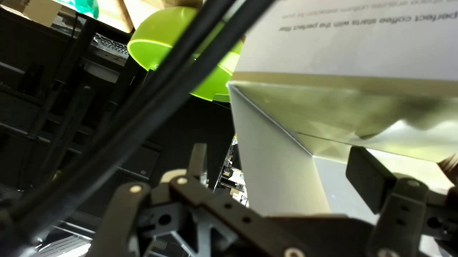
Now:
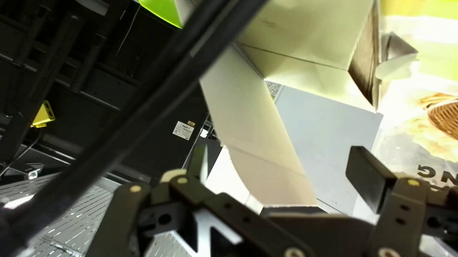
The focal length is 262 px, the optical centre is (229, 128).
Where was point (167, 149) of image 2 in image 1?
hidden
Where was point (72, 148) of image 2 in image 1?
[84, 218]
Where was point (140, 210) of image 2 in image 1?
on the gripper
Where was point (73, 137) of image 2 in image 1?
[85, 206]
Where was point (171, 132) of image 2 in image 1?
hidden
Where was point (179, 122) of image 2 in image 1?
hidden
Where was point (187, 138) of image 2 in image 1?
hidden
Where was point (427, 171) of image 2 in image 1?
out of view
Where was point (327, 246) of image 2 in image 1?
on the gripper
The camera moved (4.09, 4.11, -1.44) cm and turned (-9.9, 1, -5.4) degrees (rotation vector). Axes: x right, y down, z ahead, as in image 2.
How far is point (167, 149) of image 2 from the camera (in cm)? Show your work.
Same point in image 1: hidden, so can't triangulate
Estimated depth ~ 133.4 cm
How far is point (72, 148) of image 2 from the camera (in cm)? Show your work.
Same point in image 1: (84, 218)
Lens distortion: small
Corrected for the turn = (84, 218) rotated by (9.9, -1, 5.4) degrees = (78, 157)
Disparity in y = 157 - 148 = 9 px, too small to triangulate
Estimated depth ~ 132.5 cm
